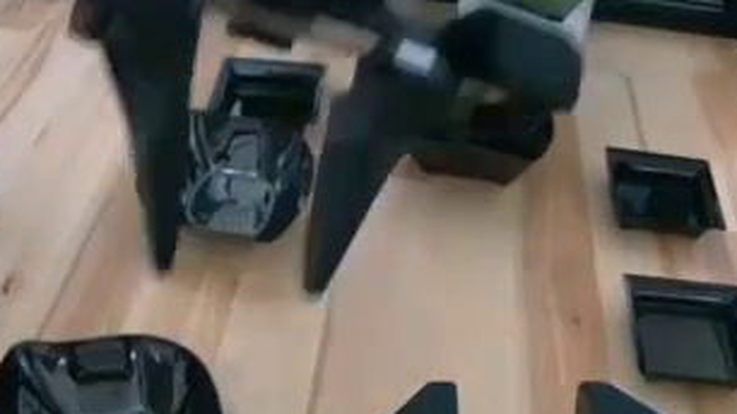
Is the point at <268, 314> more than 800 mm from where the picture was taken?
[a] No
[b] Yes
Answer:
[a] No
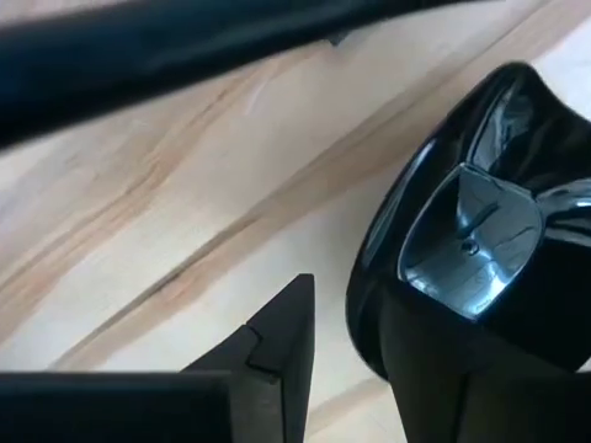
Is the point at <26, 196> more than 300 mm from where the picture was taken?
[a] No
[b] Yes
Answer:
[a] No
